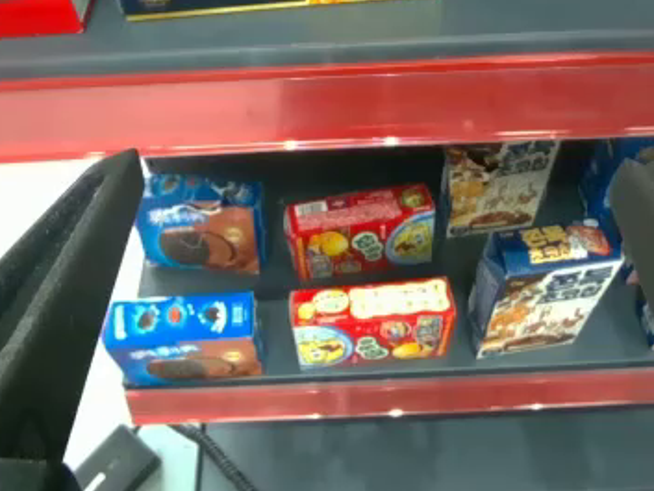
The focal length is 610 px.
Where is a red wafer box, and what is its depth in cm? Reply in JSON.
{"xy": [354, 232], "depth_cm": 59.6}
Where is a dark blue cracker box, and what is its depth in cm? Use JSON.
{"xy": [182, 339], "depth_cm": 51.4}
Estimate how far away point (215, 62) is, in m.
0.275
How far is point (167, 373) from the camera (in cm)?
55.3
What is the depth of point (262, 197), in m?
0.614
